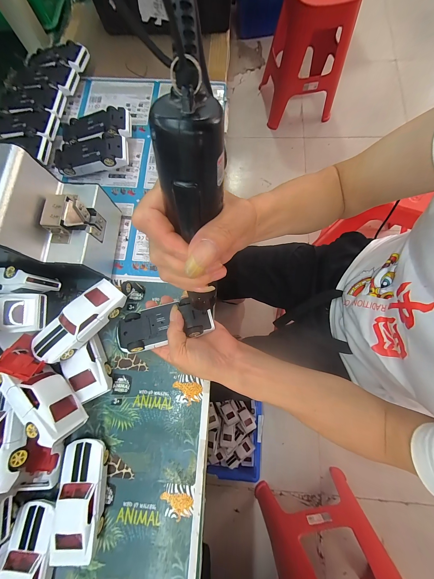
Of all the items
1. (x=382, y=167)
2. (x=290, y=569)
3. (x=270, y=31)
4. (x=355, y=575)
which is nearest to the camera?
(x=382, y=167)

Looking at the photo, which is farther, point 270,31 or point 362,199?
point 270,31

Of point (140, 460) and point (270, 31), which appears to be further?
point (270, 31)

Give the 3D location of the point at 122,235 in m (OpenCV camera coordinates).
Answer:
(-0.168, -0.095, 0.385)

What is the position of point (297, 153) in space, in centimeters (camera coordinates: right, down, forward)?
(49.4, -83.9, 133.2)

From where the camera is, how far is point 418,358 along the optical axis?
0.257m

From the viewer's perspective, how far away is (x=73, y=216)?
29.0 centimetres

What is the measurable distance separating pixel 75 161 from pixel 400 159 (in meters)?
0.487

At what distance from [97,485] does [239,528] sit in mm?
1001

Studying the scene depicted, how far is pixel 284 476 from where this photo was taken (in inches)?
36.06

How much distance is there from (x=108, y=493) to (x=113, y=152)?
0.527 m

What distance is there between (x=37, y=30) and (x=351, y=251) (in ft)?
2.696

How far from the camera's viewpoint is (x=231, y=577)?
0.822 metres

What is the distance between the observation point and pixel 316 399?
0.285 metres

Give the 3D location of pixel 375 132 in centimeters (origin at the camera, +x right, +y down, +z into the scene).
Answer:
(104.4, -103.4, 142.3)

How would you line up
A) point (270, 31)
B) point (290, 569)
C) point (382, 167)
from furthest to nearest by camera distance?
1. point (270, 31)
2. point (290, 569)
3. point (382, 167)

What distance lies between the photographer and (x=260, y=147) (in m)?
1.378

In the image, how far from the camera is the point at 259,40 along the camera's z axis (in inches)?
66.50

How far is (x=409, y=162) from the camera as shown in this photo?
0.238m

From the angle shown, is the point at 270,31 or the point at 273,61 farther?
the point at 270,31

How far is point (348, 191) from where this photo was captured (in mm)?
306

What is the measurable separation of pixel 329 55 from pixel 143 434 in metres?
1.903

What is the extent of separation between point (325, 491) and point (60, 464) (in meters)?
1.102
